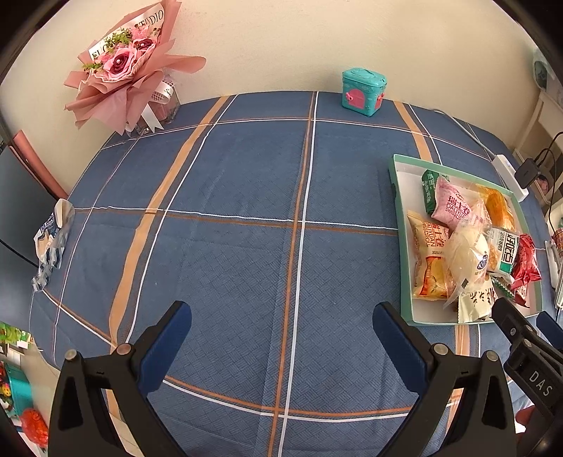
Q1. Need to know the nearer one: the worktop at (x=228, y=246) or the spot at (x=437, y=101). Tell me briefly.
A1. I'd say the worktop at (x=228, y=246).

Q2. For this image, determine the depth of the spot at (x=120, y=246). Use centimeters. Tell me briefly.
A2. About 26.6 cm.

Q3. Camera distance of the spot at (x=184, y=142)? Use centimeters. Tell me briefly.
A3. It's roughly 36.3 cm from the lens.

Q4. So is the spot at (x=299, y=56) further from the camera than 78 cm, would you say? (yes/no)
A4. no

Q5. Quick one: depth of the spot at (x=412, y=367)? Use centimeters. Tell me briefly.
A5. Estimated at 6.1 cm.

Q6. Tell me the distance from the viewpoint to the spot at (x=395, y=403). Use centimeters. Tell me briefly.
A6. Looks like 14.9 cm.

